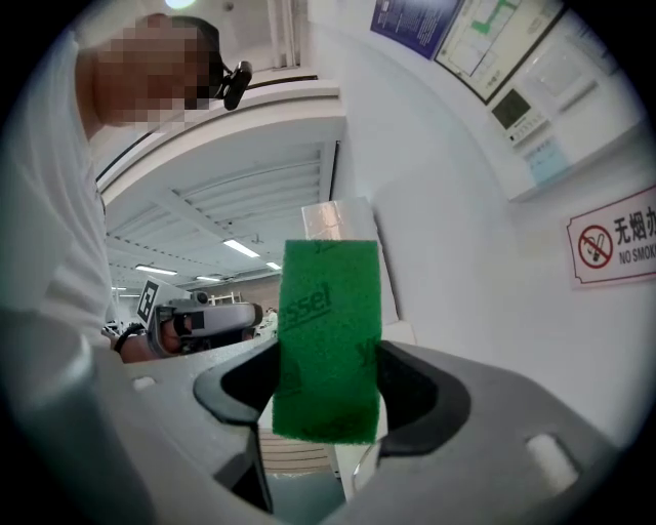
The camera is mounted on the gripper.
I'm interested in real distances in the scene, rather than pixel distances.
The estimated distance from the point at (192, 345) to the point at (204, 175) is 200.0cm.
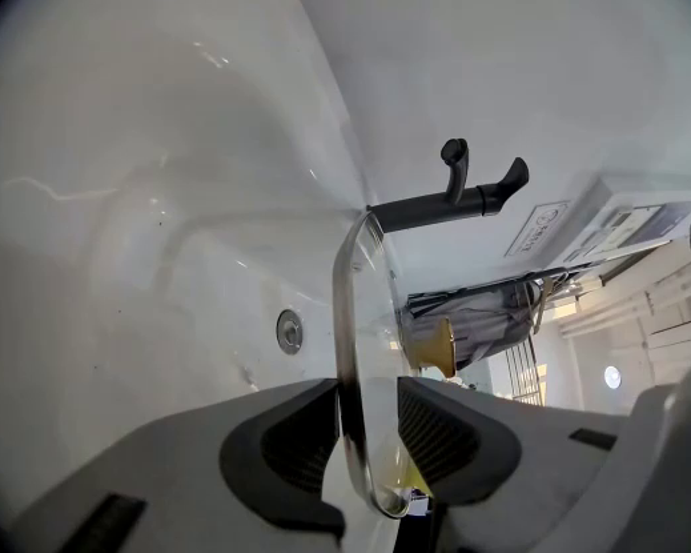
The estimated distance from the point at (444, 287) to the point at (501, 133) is 55.5cm.
